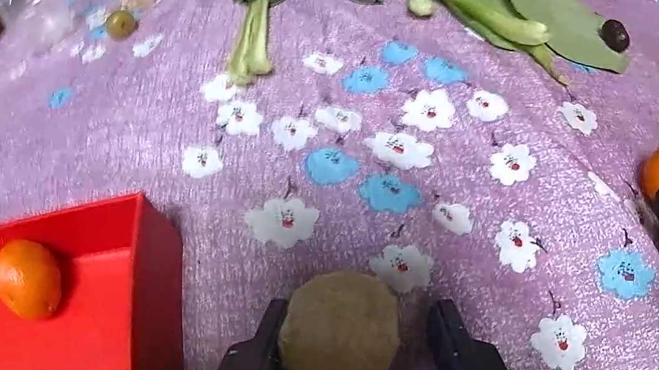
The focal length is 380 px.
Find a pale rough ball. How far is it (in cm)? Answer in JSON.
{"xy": [338, 342], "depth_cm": 9.2}
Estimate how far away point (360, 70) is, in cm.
18.8
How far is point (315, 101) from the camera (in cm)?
17.5
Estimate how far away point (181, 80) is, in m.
0.19
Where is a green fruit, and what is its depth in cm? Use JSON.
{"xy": [120, 24], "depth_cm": 20.8}
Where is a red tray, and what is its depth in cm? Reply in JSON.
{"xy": [133, 272], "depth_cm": 9.6}
